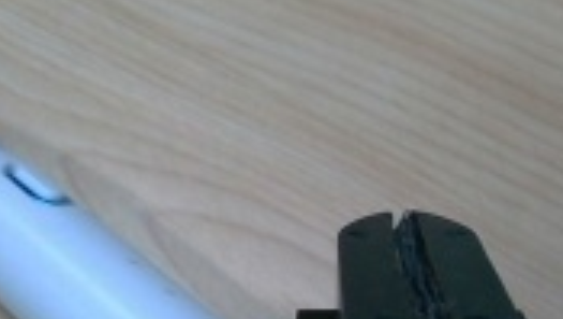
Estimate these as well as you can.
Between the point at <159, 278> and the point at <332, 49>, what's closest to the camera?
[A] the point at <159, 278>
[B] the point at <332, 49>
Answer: [A] the point at <159, 278>
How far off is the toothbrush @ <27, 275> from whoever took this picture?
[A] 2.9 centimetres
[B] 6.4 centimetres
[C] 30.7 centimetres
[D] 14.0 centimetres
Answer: [D] 14.0 centimetres
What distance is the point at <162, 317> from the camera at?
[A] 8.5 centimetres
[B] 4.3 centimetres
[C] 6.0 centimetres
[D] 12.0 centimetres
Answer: [D] 12.0 centimetres
